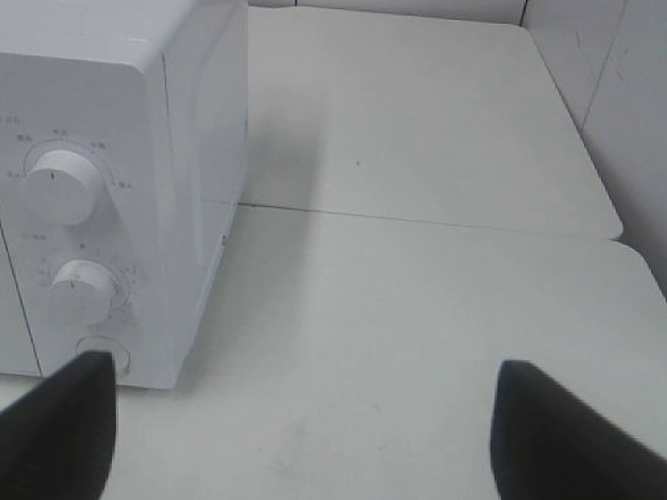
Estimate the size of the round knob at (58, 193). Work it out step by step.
Actual size: about 3.9 cm
Edge pixels: (41, 215), (86, 159)
Apparent size = sqrt((86 - 41)^2 + (215 - 159)^2) = 72 px
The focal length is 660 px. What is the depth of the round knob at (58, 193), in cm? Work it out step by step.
Depth = focal length * actual size / apparent size = 660 * 3.9 / 72 = 35.8 cm
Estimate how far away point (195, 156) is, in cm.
43.5
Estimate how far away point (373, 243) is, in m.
0.60
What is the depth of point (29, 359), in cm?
44.1
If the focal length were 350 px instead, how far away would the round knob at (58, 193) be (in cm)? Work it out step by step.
Depth = focal length * actual size / apparent size = 350 * 3.9 / 72 = 19.0 cm
